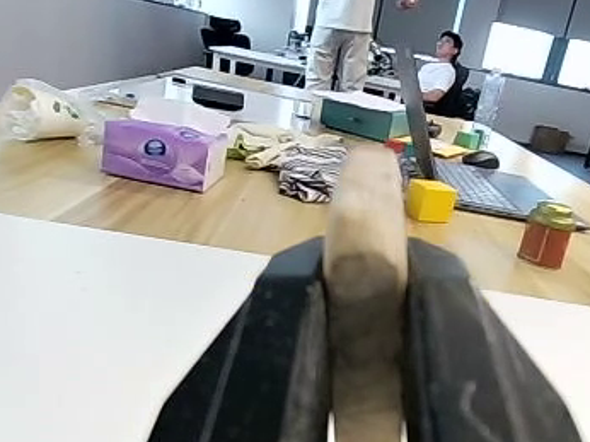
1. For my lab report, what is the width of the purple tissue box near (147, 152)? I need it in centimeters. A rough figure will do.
7 cm.
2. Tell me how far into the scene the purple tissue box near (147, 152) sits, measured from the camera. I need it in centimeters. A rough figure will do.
59 cm.
